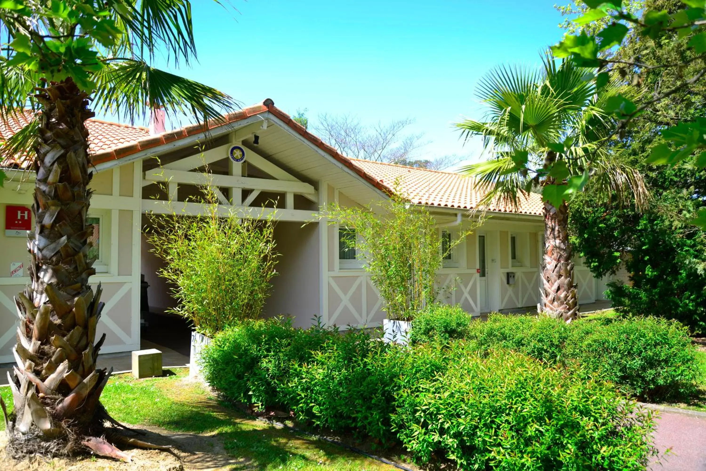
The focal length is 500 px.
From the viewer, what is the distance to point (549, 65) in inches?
315

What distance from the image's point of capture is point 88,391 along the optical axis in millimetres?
4043

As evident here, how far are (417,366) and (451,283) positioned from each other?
9338 mm

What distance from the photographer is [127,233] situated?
872 centimetres

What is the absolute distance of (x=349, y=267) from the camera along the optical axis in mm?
11758

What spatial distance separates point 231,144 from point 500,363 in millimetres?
7112

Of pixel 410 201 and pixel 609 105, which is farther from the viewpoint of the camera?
pixel 410 201

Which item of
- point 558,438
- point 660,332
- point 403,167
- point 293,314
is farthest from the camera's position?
point 403,167

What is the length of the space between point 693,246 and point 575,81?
4.27 metres

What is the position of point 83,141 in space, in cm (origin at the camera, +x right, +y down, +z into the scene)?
(-232, -80, 429)

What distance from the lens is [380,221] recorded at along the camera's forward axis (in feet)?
28.7

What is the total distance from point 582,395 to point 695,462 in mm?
1895

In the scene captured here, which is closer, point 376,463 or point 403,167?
point 376,463

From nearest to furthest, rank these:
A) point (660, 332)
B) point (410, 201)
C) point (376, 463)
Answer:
point (376, 463) → point (660, 332) → point (410, 201)

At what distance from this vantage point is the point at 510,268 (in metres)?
16.1

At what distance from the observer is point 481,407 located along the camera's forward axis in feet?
12.0

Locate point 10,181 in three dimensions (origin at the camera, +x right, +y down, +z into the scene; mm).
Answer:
(-5172, -818, 7543)

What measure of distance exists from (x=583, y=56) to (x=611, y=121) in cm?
824

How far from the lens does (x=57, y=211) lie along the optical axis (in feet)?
13.2

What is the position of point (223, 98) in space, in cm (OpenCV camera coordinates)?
(-144, -153, 556)

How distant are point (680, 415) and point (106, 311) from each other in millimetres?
8452

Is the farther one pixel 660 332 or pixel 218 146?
pixel 218 146

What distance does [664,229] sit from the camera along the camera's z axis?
973cm
